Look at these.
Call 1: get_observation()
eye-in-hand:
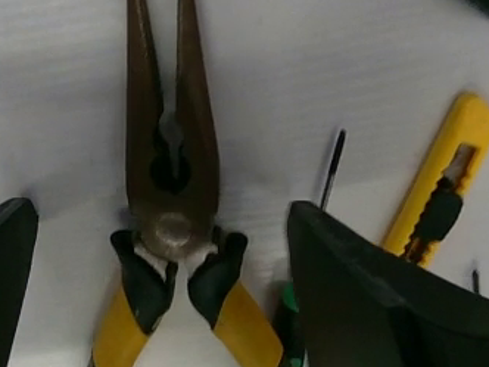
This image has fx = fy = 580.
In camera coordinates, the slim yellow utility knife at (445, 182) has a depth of 15.1 centimetres.
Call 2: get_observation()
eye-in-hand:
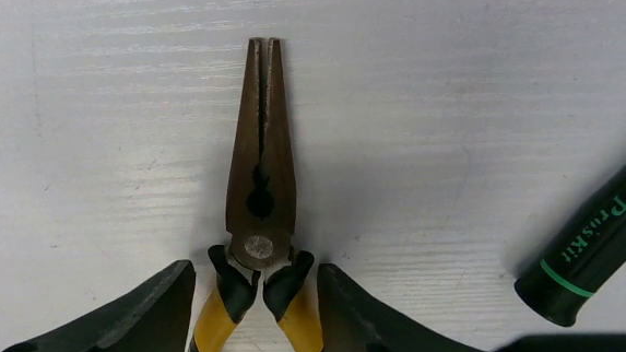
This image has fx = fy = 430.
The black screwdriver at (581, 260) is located 9.9 centimetres from the end effector's fingertips.
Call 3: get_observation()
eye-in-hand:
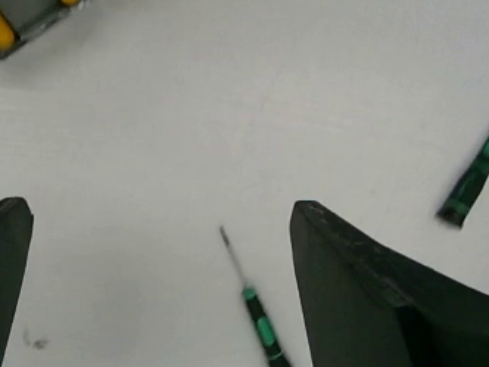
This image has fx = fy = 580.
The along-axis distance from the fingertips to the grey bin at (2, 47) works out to 13.5 centimetres.
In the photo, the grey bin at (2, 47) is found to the left of the gripper.
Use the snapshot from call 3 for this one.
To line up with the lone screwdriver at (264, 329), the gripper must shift right.
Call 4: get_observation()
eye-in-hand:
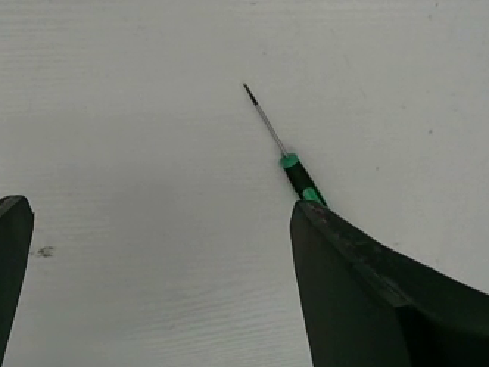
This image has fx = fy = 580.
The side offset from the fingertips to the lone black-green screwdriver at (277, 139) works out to 5.8 centimetres to the right.
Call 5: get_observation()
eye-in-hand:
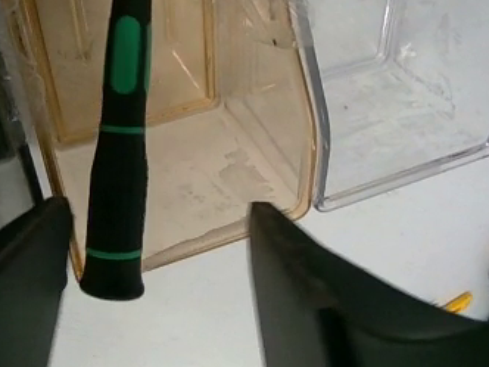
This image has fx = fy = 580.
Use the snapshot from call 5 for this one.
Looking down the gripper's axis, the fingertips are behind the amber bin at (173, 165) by 4.6 centimetres.
